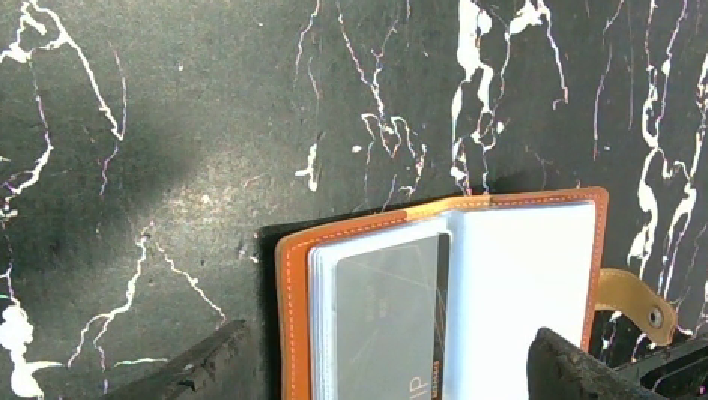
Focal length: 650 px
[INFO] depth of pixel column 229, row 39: 201 millimeters
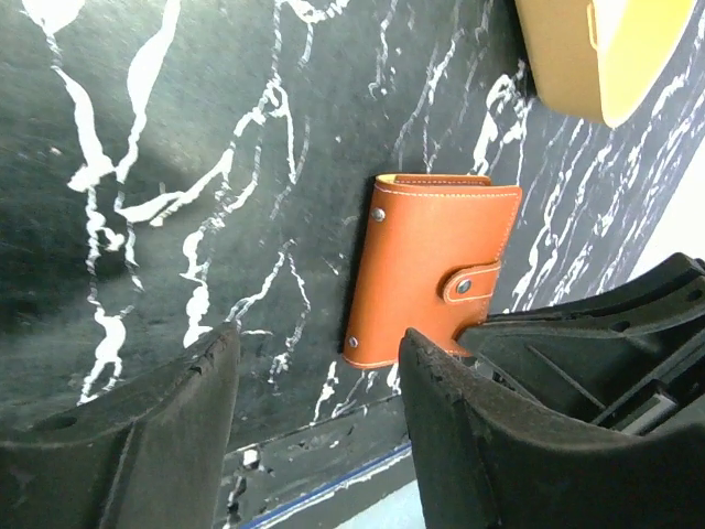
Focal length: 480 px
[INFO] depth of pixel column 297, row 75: 169 millimeters
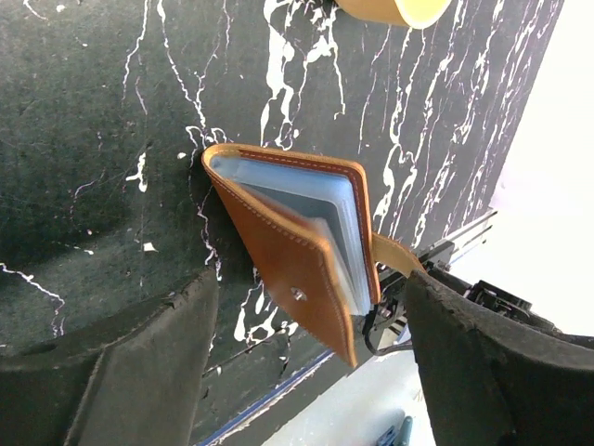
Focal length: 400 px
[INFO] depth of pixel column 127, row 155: 156 millimeters
